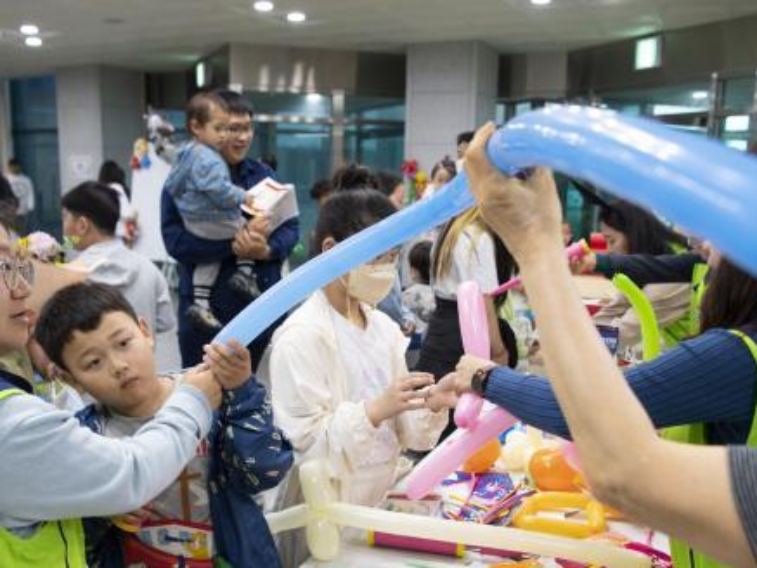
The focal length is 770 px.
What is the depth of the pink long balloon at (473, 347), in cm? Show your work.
Edges: (475, 282), (471, 427)
Actual size ≈ 32.6 cm
Size in pixels = √((475 - 471)² + (427 - 282)²) = 145 px
Distance from the camera = focal length · actual size / size in pixels = 770 · 32.6 / 145 = 173.1 cm
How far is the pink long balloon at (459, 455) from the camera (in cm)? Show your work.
Edges: (403, 493), (505, 411)
Actual size ≈ 29.1 cm
Size in pixels = √((505 - 403)² + (493 - 411)²) = 131 px
Distance from the camera = focal length · actual size / size in pixels = 770 · 29.1 / 131 = 171.0 cm
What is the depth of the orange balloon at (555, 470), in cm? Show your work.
Edges: (527, 471), (579, 472)
Actual size ≈ 14.5 cm
Size in pixels = √((579 - 527)² + (472 - 471)²) = 52 px
Distance from the camera = focal length · actual size / size in pixels = 770 · 14.5 / 52 = 214.7 cm
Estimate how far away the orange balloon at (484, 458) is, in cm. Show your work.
Edges: (464, 472), (500, 442)
Actual size ≈ 13.4 cm
Size in pixels = √((500 - 464)² + (472 - 442)²) = 47 px
Distance from the camera = focal length · actual size / size in pixels = 770 · 13.4 / 47 = 219.5 cm
